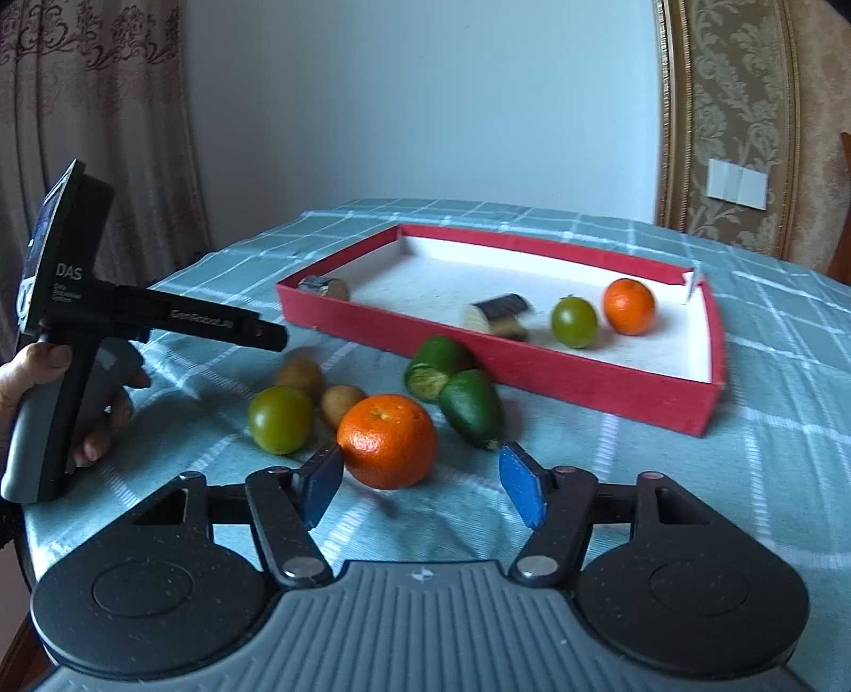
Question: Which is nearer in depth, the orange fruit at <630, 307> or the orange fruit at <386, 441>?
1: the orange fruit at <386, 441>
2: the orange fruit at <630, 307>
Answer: 1: the orange fruit at <386, 441>

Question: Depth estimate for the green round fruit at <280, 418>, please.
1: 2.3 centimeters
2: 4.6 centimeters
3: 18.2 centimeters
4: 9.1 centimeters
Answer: 3: 18.2 centimeters

